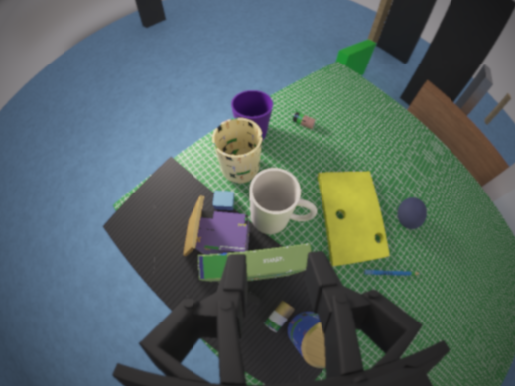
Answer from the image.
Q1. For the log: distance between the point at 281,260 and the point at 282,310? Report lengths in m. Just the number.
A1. 0.166

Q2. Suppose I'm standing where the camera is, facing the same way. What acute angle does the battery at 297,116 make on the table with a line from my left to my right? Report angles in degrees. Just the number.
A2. 28

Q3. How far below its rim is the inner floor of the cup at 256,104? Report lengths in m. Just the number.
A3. 0.087

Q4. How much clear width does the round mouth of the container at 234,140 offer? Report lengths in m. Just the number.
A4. 0.079

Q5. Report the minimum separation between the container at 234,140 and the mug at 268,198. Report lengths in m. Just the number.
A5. 0.046

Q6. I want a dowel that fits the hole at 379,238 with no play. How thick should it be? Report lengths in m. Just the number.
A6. 0.023

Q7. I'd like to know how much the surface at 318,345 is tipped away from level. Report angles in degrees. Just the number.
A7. 0

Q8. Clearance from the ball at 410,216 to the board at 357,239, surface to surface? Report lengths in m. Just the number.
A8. 0.037

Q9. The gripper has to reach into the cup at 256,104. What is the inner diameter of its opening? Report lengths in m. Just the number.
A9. 0.076

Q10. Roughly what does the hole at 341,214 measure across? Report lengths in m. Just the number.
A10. 0.022

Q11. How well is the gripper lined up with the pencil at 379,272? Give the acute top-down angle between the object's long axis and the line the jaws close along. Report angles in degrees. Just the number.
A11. 11

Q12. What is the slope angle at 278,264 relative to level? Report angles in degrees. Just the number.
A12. 0

